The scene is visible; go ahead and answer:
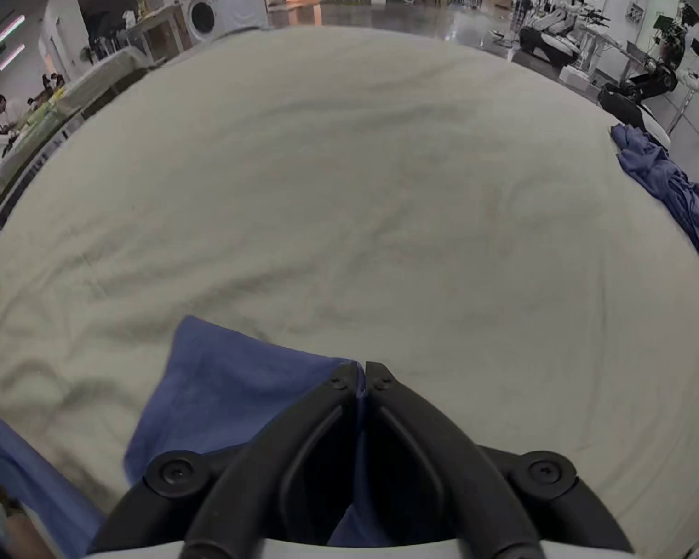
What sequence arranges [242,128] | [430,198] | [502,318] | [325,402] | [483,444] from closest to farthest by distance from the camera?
[325,402]
[483,444]
[502,318]
[430,198]
[242,128]

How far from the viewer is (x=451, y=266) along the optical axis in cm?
15.4

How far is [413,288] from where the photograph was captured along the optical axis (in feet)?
0.489

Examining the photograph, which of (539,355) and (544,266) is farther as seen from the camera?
(544,266)

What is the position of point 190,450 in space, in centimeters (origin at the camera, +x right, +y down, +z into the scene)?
(-8.2, 8.9, 10.1)

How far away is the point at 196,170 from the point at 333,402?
0.231m

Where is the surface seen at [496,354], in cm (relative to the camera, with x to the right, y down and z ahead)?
(8.3, 4.4, 13.0)

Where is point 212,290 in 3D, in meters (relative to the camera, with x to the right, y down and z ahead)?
(-0.086, 0.008, 0.150)

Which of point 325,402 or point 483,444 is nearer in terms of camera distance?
point 325,402

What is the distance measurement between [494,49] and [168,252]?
3439 mm

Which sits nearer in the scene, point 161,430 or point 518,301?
point 161,430

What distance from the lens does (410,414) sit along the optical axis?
7.6 centimetres

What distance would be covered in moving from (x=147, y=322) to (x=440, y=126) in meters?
0.304

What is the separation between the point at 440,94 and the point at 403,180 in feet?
0.603

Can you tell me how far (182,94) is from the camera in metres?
0.304

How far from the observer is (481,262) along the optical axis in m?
0.155

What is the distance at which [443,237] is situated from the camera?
16.3 centimetres

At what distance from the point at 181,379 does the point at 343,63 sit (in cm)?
43.8

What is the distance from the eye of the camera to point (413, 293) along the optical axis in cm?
14.7

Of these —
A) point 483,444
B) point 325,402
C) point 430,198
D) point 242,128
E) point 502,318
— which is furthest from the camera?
point 242,128

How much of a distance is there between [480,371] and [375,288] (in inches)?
2.99

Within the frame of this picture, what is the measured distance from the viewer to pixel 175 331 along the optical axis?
13.7 cm

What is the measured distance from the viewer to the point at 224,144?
0.719ft
